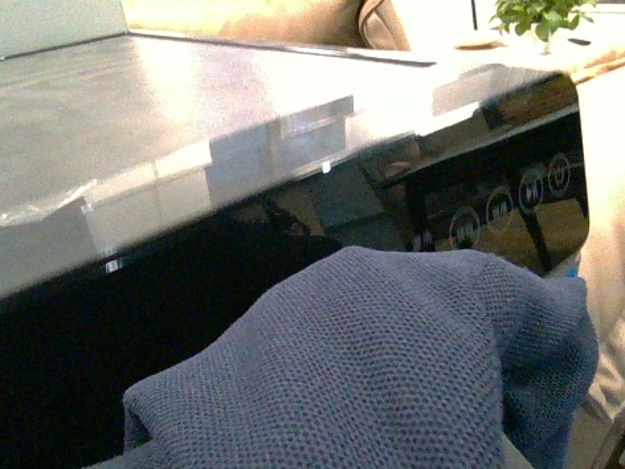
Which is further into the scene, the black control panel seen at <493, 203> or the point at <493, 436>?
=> black control panel seen at <493, 203>
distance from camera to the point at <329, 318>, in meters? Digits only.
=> 0.076
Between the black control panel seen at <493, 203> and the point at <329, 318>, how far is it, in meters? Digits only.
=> 0.161
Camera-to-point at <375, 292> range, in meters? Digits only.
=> 0.078
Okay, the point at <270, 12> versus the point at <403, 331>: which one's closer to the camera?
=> point at <403, 331>
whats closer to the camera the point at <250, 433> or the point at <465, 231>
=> point at <250, 433>
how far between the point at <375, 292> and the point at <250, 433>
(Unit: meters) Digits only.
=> 0.028
